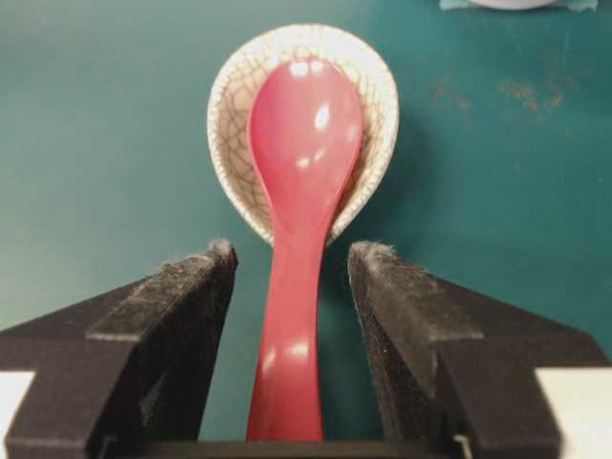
direct distance the spoon @ column 304, row 143–the surface at column 68, row 76: 12cm.
the spoon @ column 304, row 143 depth value: 21cm.
the surface at column 509, row 69 ↔ the surface at column 521, row 317 distance: 18cm.
farther object (the surface at column 521, row 317 | the surface at column 352, row 77): The surface at column 352, row 77.
farther from lens, the surface at column 509, row 69 or the surface at column 234, row 72: The surface at column 509, row 69.
the surface at column 491, row 167 distance from lens: 23cm.
the surface at column 352, row 77 to the surface at column 234, row 72 dist: 4cm.
